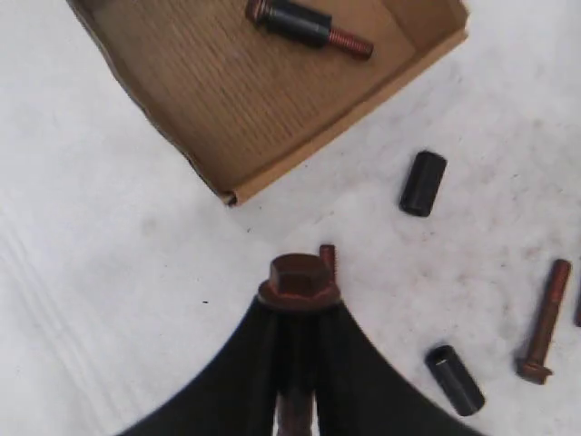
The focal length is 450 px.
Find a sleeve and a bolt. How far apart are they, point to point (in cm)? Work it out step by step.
Sleeve: at (424, 183), depth ≈ 25.0 cm
Bolt: at (300, 278), depth ≈ 10.1 cm
Difference in the image plane ≈ 7.7 cm
Depth difference = 25.0 − 10.1 = 14.9 cm
Total distance = √(difference in the image plane² + depth difference²) = √(7.7² + 14.9²) = 16.8 cm
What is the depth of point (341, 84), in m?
0.262
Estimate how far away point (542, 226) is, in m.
0.278
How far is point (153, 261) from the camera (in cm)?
23.4
